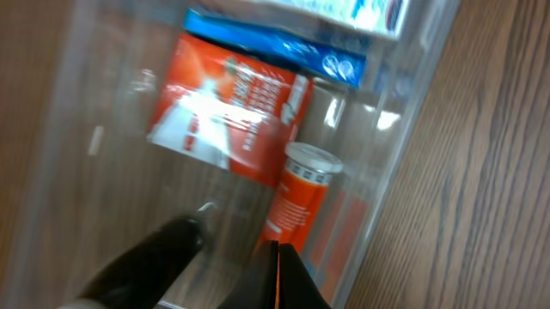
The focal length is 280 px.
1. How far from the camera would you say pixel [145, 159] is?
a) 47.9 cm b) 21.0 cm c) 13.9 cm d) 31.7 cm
b
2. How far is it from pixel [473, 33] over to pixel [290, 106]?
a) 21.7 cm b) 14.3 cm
b
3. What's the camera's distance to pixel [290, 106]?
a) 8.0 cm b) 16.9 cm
b
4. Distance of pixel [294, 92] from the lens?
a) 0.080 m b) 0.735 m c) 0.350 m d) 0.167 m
d
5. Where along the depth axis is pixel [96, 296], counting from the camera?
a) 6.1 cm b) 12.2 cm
b
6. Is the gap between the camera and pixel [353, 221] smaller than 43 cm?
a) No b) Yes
b
